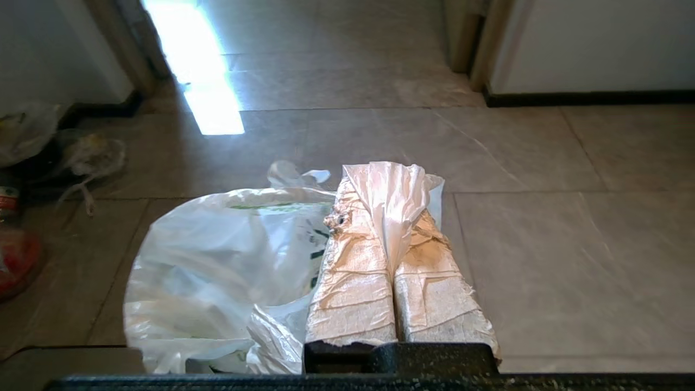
Input: Give the depth of point (x=284, y=151) relative to the camera.
Output: around 106.8 centimeters
Input: Tell me which of point (x=419, y=96) and point (x=317, y=20) is more distant from the lens.
Output: point (x=317, y=20)
Input: How far back from the lens is point (x=373, y=73)?
Output: around 132.0 centimeters
Input: How far from the camera would you say point (x=667, y=160) is?
Output: around 100.3 centimeters
Input: How far does the camera sit from point (x=460, y=168)?
Output: around 100.3 centimeters
Input: What's the camera depth reading for point (x=197, y=118)?
Output: around 118.6 centimeters
